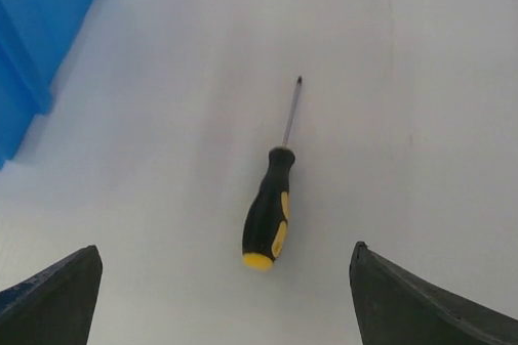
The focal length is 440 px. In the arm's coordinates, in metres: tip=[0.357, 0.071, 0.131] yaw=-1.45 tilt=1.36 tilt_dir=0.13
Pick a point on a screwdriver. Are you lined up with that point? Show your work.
Screwdriver: at (265, 229)
Where the gripper would land if lowered vertically: (231, 331)
Error right in the image ~ 0.021 m
Error up in the image ~ 0.053 m
Image right, in the arm's axes = (cos(yaw), sin(yaw)) = (cos(-1.45), sin(-1.45)) = (0.121, -0.993)
Image up, in the arm's axes = (-sin(yaw), cos(yaw)) = (0.993, 0.121)
Move = error right * image right + error up * image up = 0.021 * (0.121, -0.993) + 0.053 * (0.993, 0.121) = (0.055, -0.014) m
New position = tip + move = (0.357, 0.071) + (0.055, -0.014) = (0.412, 0.057) m
Distance to move = sqrt(0.055**2 + (-0.014)**2) = 0.057 m
Lined up (within 0.02 m)? 0.057 >= 0.02, so no
